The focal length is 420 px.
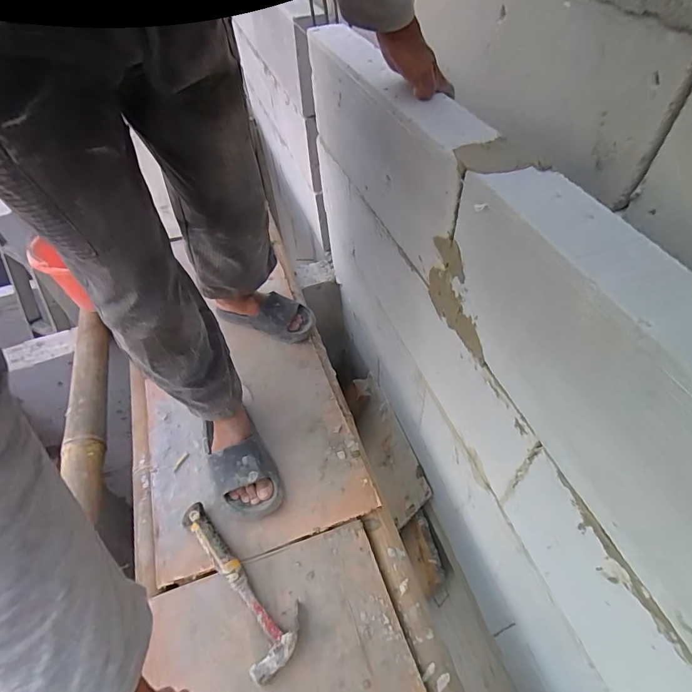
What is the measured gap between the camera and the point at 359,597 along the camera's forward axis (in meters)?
0.658

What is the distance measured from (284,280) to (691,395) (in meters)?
0.997

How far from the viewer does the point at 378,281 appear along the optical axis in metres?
0.862

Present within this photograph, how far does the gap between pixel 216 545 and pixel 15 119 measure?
612mm

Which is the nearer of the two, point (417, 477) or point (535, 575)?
point (535, 575)

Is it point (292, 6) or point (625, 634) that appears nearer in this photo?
point (625, 634)

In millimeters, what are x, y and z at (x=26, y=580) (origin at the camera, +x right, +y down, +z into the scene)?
(-174, 128, 230)

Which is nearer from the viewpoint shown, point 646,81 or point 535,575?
point 646,81

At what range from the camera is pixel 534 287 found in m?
0.391

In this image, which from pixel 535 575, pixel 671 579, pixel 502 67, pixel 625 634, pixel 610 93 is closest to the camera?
pixel 671 579

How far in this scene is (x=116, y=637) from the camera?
27.6 cm

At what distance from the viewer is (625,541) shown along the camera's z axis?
0.367 meters

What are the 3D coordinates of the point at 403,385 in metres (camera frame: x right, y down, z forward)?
(0.127, 0.087, 0.924)

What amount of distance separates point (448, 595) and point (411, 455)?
398 mm

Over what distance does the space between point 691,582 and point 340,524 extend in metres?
0.513

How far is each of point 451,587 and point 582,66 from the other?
1.097 meters

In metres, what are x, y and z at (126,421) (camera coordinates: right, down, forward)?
(-0.698, 0.240, 1.345)

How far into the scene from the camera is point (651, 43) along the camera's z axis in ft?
1.413

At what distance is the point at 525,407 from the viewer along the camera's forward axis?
0.464m

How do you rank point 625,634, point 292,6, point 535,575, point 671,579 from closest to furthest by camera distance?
1. point 671,579
2. point 625,634
3. point 535,575
4. point 292,6

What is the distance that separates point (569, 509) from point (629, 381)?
187mm

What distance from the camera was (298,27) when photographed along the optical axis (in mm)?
910

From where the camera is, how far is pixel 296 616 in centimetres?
63.5
